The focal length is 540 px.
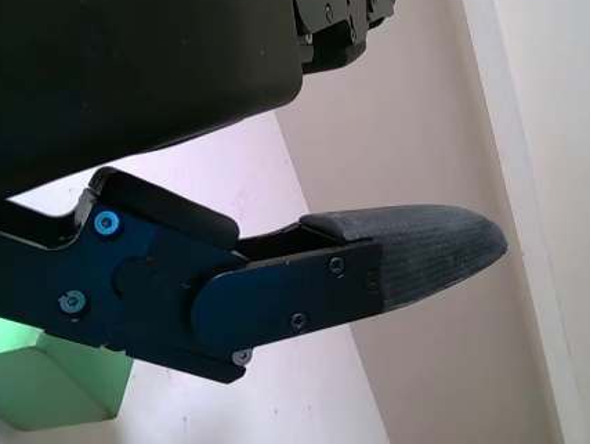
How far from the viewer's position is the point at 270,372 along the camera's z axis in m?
0.42

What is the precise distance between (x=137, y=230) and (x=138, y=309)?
1.3 centimetres

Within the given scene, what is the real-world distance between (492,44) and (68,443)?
50.2 centimetres

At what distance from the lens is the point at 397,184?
0.61m

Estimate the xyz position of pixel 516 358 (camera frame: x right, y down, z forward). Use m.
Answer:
(0.261, 0.162, 0.663)

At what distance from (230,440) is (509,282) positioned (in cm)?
40.9

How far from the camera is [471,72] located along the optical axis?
557 mm

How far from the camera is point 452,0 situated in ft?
1.75

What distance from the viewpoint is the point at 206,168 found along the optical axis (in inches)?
16.10

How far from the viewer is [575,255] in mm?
620

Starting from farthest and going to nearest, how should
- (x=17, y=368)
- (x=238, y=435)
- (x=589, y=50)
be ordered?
(x=589, y=50) > (x=238, y=435) > (x=17, y=368)

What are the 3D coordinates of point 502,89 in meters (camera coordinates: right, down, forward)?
(0.204, -0.131, 0.549)

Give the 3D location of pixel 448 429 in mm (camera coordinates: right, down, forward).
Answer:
(195, 265, 708)

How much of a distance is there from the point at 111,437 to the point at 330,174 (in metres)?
0.42

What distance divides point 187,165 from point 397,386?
17.54 inches

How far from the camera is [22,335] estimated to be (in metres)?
0.15

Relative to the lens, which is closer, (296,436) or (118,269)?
(118,269)

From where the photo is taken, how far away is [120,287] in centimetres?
8.2

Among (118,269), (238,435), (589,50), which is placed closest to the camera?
(118,269)

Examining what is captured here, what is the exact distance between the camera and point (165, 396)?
0.931ft

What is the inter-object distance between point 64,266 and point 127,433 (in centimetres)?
19.9

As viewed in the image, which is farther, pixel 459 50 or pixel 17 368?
pixel 459 50
